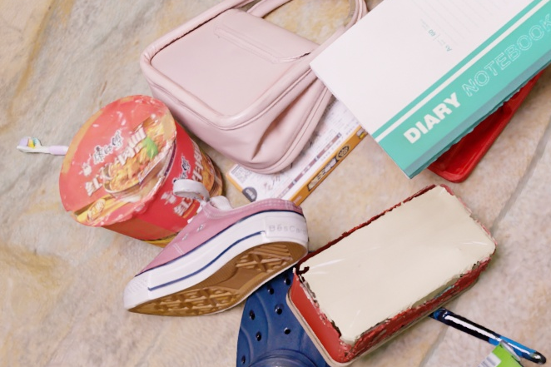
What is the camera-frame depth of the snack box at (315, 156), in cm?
77.8
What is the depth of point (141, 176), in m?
0.708
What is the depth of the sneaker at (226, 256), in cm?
70.6
